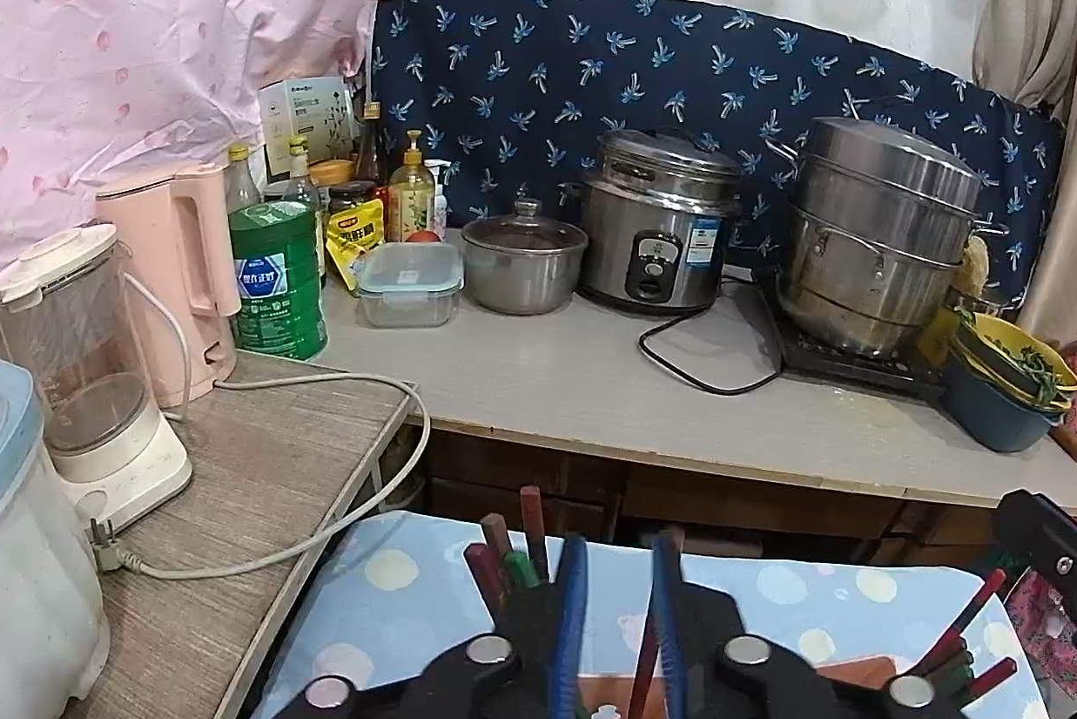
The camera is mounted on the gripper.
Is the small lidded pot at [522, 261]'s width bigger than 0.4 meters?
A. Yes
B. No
B
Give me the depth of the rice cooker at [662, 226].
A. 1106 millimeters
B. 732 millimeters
B
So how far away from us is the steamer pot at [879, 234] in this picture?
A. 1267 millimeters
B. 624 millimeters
B
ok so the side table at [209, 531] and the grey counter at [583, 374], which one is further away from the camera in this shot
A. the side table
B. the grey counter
B
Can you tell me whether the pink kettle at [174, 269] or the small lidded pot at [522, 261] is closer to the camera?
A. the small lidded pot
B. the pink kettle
B
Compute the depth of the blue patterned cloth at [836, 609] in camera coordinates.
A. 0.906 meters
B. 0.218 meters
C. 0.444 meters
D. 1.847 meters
C
